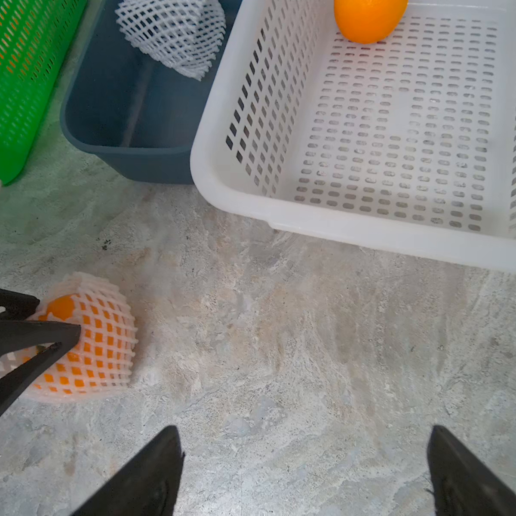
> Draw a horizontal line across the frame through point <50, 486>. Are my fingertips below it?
no
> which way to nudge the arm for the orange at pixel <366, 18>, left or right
right
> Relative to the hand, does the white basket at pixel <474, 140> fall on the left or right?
right
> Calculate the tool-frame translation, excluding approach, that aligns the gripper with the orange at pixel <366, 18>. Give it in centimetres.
right 6.3 centimetres and up 17.0 centimetres
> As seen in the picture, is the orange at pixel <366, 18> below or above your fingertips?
above
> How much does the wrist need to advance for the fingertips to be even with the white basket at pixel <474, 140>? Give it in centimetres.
23.9 centimetres
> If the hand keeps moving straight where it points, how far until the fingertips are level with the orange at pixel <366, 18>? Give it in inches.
12.0 inches
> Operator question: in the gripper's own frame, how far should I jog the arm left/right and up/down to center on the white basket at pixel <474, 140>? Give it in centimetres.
right 16.4 centimetres and up 6.9 centimetres
